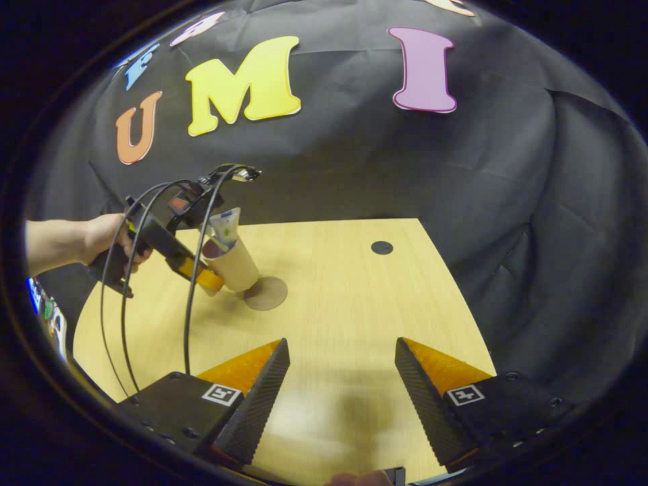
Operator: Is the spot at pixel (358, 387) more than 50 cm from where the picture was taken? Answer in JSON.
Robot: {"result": false}
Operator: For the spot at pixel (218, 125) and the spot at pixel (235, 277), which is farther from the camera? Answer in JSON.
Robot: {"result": "spot at pixel (218, 125)"}
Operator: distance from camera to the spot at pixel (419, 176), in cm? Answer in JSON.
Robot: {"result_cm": 50.5}
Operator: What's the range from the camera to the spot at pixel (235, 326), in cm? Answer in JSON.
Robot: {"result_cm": 34.8}
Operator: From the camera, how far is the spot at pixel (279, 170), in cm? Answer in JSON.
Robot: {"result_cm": 53.2}
